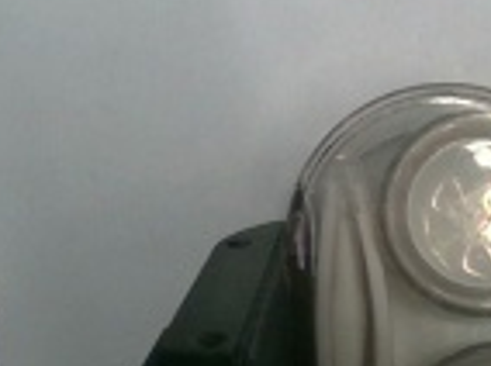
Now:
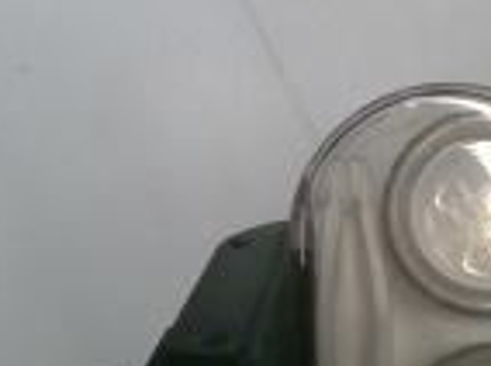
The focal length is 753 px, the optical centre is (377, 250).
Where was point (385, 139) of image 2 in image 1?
moved
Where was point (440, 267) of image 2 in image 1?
moved
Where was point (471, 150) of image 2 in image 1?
moved
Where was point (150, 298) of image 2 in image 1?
[339, 105]
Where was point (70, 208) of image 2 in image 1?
out of view
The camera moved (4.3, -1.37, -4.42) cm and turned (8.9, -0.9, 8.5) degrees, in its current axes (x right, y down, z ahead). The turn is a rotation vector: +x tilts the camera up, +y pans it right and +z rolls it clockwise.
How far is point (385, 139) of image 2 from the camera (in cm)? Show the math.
Match in image 1: it moved, so can't triangulate
Depth ≈ 8.6 cm
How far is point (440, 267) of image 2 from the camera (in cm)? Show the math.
Match in image 1: it moved, so can't triangulate
Depth ≈ 8.2 cm
